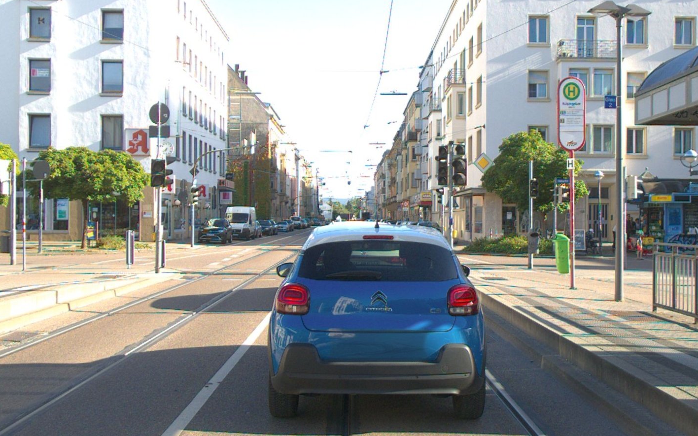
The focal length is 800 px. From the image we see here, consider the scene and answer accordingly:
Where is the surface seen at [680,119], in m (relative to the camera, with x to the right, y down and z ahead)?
(3.50, -0.99, 8.28)

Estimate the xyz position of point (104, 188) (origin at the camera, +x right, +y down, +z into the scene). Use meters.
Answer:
(-12.01, -1.39, 39.61)

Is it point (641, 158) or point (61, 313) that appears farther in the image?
point (641, 158)

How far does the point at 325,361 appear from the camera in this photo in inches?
229

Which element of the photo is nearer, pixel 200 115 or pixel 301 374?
pixel 301 374

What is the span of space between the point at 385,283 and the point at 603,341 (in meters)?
3.15

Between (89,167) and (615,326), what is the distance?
33.2 m

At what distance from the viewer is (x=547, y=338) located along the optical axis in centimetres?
918

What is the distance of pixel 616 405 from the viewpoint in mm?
6130

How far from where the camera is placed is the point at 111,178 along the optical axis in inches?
1483

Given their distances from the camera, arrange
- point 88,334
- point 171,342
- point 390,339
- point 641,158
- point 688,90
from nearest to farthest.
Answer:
point 390,339, point 688,90, point 171,342, point 88,334, point 641,158

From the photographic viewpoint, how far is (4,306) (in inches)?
443

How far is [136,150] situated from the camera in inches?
1890

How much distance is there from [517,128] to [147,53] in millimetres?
22709

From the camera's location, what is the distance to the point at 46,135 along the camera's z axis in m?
48.9

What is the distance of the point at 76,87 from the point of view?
1898 inches

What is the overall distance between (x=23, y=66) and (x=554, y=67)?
31.8 m

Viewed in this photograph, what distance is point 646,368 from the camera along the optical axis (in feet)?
20.9

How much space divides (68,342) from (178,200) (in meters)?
43.7

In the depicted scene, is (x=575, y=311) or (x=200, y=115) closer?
(x=575, y=311)

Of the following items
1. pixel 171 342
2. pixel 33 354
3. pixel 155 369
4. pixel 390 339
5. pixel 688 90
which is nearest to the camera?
pixel 390 339

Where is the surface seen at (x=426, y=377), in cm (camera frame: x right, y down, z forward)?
(56, 110, 572)

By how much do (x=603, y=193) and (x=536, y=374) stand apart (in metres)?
43.3
